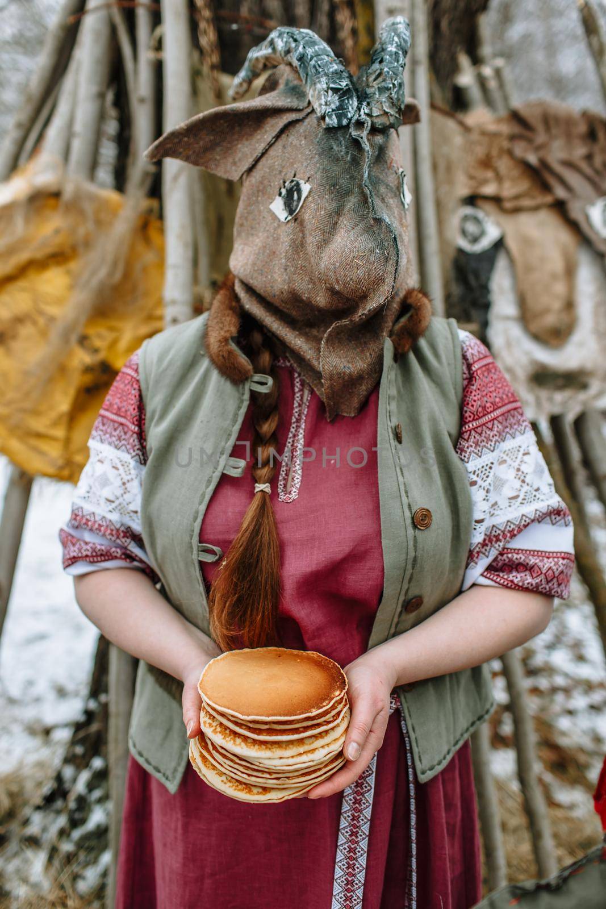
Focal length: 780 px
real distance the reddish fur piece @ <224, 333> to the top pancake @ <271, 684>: 378 mm
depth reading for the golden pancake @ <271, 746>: 693 mm
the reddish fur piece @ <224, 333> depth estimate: 863 mm
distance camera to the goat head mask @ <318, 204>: 779 mm
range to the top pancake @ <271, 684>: 721 mm
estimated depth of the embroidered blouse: 861 mm
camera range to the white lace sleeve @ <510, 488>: 852 mm
